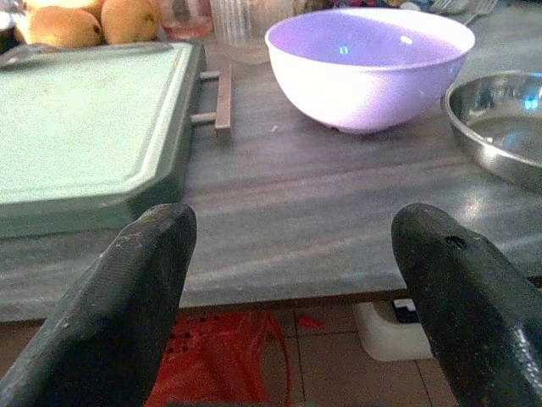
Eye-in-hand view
please estimate depth for the surface at column 510, row 182
=> The camera is 8.1 inches from the surface at column 510, row 182.
Distance from camera to the surface at column 69, row 247: does it exceed 10 inches? True or false?
=> false
Pick the farther one: the surface at column 377, row 71 or the surface at column 382, row 53.
=> The farther one is the surface at column 382, row 53.
Do you think the surface at column 319, row 302 or the surface at column 445, row 248 is closer to the camera?
=> The closer one is the surface at column 445, row 248.
Please report the distance between the lens and the surface at column 427, row 312.
=> Estimated at 3.2 inches.
